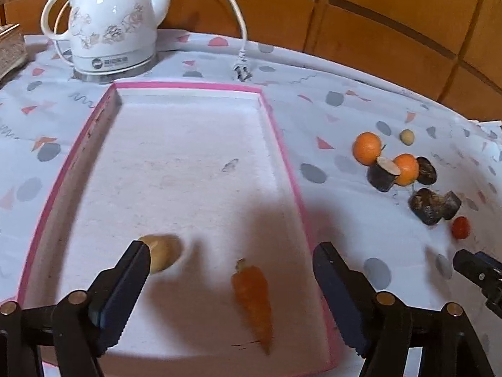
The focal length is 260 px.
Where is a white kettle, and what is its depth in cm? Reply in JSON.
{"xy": [114, 21], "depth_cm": 29.8}
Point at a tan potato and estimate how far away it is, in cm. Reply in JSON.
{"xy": [162, 252], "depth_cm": 16.5}
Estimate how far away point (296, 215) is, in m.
0.19
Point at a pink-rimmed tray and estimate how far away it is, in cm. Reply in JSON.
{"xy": [233, 188], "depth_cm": 23.1}
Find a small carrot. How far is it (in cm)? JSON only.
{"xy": [253, 299], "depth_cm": 14.7}
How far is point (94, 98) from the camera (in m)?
0.31
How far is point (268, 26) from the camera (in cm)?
44.7
